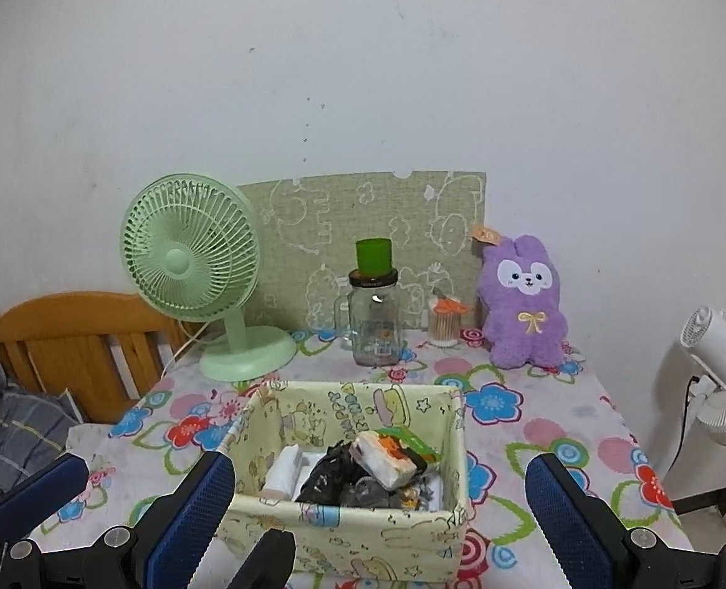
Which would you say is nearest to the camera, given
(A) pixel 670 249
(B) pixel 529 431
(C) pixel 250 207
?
(B) pixel 529 431

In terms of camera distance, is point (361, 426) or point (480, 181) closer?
point (361, 426)

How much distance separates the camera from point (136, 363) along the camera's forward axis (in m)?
0.780

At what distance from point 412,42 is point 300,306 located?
52.4 centimetres

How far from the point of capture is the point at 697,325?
506 mm

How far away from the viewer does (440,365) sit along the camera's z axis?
57.1 centimetres

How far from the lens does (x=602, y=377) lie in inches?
27.10

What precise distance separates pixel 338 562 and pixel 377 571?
0.101ft

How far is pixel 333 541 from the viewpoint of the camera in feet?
0.746

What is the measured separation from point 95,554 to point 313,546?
0.223 meters

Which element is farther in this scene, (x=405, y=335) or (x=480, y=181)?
(x=405, y=335)

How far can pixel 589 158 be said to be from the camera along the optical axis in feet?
1.849

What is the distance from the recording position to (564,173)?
58.1 cm

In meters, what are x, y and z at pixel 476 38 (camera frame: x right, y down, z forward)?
(0.180, -0.442, 0.523)

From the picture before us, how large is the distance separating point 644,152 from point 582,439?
0.542 metres

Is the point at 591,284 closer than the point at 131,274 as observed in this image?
No

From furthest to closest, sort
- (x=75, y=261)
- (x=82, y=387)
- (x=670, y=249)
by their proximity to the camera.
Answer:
(x=82, y=387)
(x=75, y=261)
(x=670, y=249)

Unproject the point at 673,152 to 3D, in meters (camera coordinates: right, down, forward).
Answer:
(0.585, -0.304, 0.523)

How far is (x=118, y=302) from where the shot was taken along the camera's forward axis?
72.6cm

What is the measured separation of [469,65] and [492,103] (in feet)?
0.252

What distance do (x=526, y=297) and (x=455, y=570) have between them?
0.416m

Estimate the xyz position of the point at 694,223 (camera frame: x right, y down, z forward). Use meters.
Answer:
(0.665, -0.179, 0.556)

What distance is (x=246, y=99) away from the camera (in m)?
0.603
